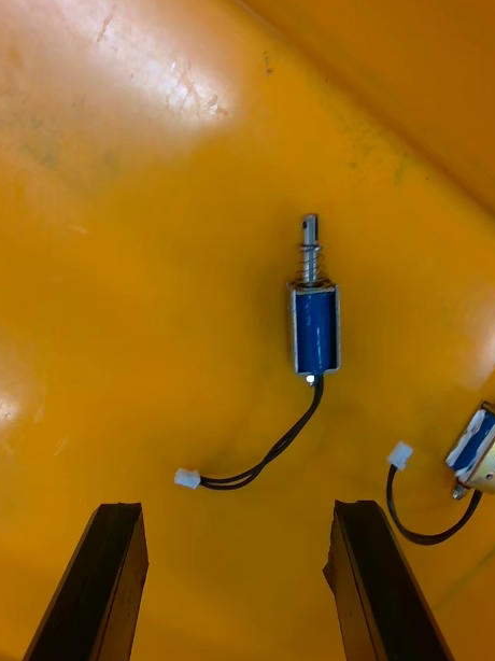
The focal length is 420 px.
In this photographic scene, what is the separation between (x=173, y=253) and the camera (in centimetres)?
13.7

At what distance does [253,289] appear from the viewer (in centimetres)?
14.3

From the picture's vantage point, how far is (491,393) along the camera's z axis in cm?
16.4

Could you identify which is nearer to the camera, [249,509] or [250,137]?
[250,137]

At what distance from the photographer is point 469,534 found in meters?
0.19

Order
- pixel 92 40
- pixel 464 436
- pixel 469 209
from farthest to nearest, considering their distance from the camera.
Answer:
1. pixel 464 436
2. pixel 469 209
3. pixel 92 40

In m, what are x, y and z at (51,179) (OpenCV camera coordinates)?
(-0.060, -0.046, 0.127)

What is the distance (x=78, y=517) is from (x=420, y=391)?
0.14m

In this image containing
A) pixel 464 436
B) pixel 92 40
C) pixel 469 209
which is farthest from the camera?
pixel 464 436

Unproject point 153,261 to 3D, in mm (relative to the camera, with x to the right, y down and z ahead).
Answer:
(-31, -23, 137)

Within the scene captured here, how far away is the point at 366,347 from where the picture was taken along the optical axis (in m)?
0.15

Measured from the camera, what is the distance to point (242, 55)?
120 mm

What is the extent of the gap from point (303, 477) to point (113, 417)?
0.08 metres

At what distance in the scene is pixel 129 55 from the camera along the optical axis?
11.7cm

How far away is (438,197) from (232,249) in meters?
0.07

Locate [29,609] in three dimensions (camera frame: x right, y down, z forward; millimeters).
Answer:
(-93, 120, 182)

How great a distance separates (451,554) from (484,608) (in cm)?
2.3

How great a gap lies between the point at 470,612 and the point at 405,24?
8.74 inches

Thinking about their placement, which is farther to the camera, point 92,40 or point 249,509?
point 249,509

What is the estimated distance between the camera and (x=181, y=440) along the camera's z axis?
160 mm

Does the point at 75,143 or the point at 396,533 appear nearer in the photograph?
the point at 75,143

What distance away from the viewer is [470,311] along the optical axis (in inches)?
6.00
